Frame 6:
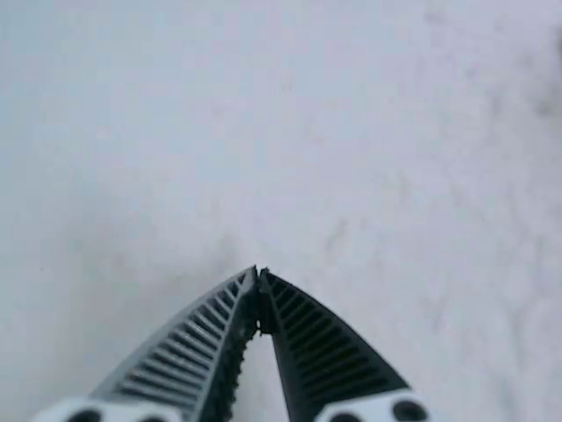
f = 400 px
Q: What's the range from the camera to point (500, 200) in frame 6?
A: 15.5 centimetres
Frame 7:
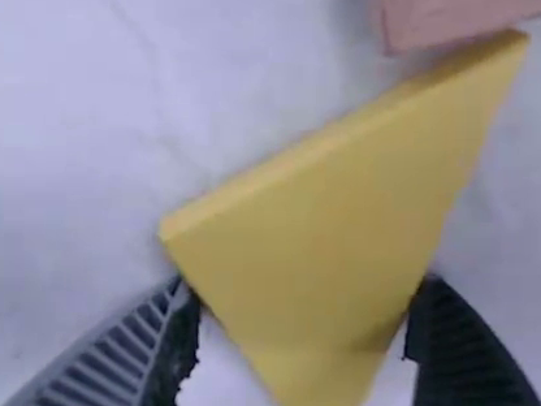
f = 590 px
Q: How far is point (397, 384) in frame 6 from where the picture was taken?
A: 8.3 centimetres
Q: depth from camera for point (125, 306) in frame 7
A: 10.8 centimetres
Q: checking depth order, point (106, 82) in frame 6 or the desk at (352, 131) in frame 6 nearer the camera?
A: the desk at (352, 131) in frame 6
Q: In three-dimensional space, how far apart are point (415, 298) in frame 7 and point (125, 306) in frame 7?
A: 5.5 centimetres
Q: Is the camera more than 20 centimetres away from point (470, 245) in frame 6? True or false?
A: false
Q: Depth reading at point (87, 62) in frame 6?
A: 22.0 centimetres
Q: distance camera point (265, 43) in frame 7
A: 9.7 centimetres
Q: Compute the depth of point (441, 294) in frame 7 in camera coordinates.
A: 11.5 centimetres
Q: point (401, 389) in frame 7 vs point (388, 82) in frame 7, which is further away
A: point (401, 389) in frame 7
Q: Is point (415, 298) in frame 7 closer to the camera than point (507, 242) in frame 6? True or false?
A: true
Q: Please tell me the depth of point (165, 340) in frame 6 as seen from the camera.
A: 9.4 centimetres
